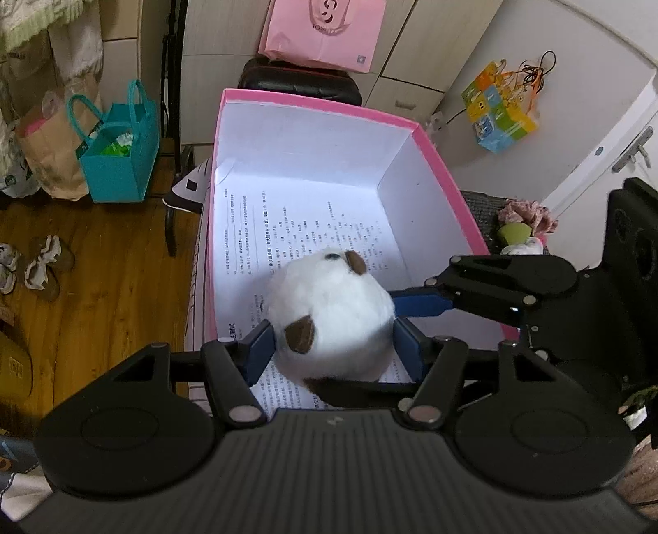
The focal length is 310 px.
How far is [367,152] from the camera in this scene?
32.7cm

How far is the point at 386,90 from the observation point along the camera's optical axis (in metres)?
1.071

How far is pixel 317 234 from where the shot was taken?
31.7 cm

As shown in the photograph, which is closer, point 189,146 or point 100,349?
point 100,349

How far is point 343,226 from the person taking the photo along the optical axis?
1.100 ft

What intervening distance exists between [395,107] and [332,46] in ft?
1.679

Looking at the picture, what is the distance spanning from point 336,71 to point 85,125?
804 millimetres

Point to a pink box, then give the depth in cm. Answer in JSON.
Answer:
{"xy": [442, 168], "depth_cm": 27.3}

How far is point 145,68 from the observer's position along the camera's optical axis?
31.74 inches

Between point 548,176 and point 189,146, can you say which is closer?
point 548,176

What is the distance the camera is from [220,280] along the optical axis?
10.00 inches

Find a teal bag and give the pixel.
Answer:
(119, 151)

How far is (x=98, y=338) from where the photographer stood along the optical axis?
0.702 m

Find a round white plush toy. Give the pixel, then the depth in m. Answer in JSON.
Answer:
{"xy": [331, 316], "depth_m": 0.135}

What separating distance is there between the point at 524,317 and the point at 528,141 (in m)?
0.953

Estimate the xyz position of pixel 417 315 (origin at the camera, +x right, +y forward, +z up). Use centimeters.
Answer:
(5.3, 18.2, -3.8)

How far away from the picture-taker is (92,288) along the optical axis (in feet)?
2.524

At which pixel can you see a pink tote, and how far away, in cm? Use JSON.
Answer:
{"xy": [325, 28], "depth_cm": 68.4}

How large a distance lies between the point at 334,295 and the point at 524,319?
97 mm

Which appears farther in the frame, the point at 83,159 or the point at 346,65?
the point at 346,65

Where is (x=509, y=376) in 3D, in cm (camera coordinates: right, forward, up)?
(4.7, 6.7, -3.3)
